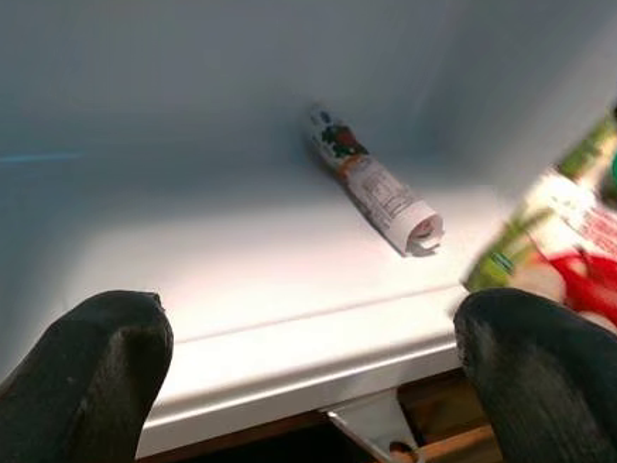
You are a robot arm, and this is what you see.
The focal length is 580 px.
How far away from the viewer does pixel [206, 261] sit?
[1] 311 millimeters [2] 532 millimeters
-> 1
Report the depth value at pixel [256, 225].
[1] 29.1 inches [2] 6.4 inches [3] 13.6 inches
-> 3
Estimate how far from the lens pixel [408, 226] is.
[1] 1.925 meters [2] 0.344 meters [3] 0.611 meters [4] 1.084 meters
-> 2
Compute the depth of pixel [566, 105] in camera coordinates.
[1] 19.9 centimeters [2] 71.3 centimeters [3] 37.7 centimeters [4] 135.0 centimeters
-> 3
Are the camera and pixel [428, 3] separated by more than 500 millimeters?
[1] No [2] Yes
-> 1
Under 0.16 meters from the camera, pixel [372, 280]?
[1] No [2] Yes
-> 1
